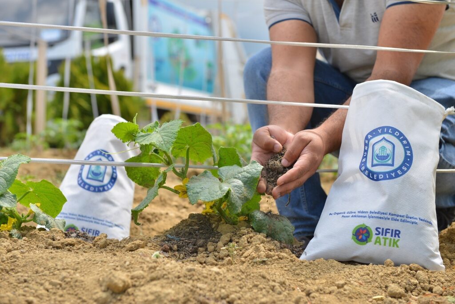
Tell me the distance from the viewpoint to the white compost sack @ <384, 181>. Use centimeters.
117.0 cm.
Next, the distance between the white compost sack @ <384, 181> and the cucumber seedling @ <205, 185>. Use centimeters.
29.2 cm.
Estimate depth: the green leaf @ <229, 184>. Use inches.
46.4 in.
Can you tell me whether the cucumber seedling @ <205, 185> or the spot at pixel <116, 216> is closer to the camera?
The cucumber seedling @ <205, 185>.
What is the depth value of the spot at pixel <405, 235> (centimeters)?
114.7 cm.
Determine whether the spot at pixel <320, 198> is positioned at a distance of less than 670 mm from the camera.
No.
